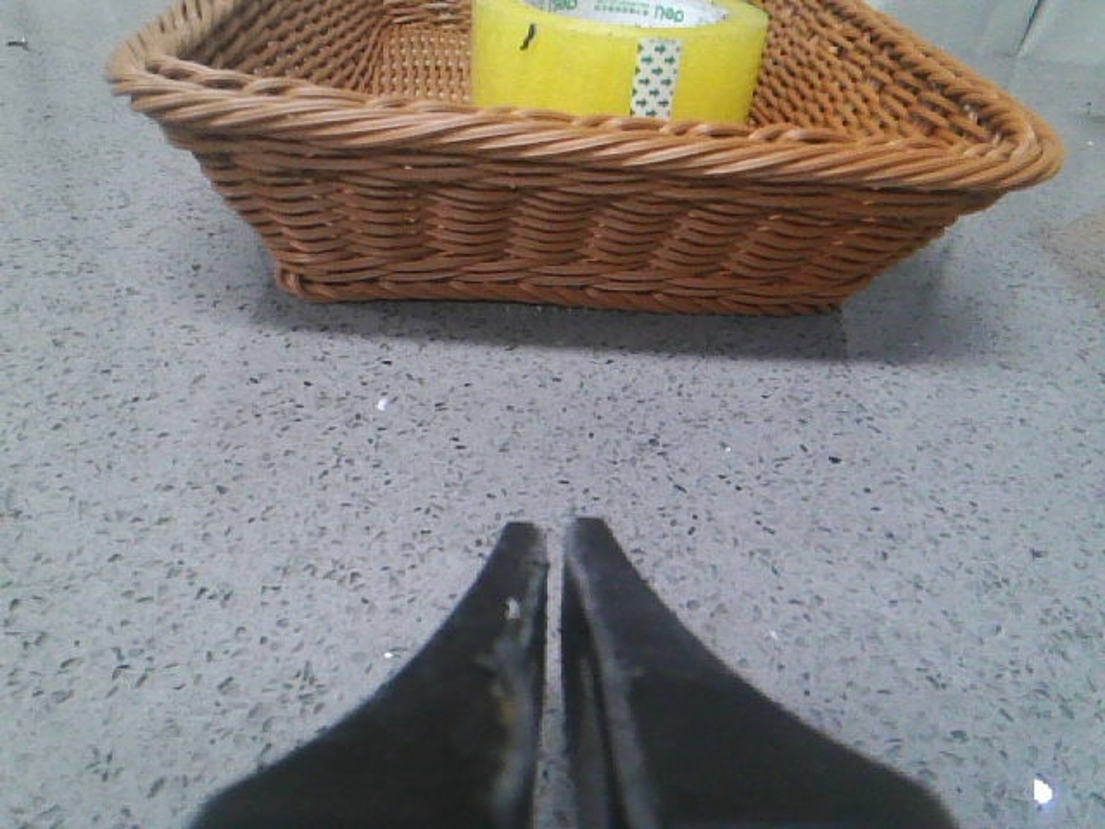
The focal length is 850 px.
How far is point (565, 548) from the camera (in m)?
0.099
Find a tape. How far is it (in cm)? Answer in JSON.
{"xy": [665, 59], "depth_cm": 27.9}
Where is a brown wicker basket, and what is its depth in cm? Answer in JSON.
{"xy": [323, 113], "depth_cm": 18.7}
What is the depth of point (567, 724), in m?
0.104
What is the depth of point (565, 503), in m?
0.191
